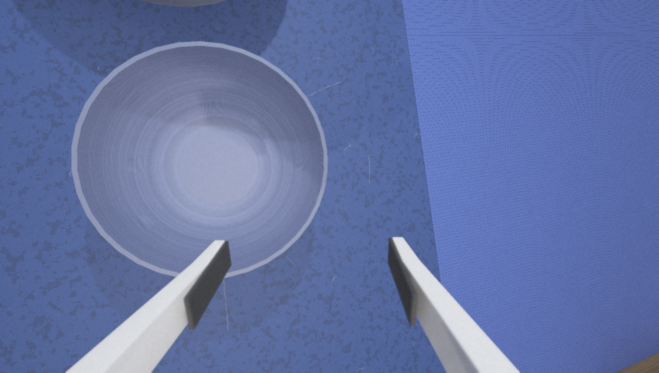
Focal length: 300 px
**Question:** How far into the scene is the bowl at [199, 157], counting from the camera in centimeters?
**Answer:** 25.7 centimeters.

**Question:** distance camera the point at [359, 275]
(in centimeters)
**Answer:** 29.9 centimeters.

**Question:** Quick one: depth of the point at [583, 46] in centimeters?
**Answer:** 126.6 centimeters.

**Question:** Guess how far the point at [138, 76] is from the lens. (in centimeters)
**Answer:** 20.4 centimeters.

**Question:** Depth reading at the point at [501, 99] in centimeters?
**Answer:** 113.8 centimeters.

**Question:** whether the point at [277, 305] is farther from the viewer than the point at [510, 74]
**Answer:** No.

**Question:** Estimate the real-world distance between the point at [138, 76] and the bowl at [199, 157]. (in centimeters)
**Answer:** 7.5 centimeters.

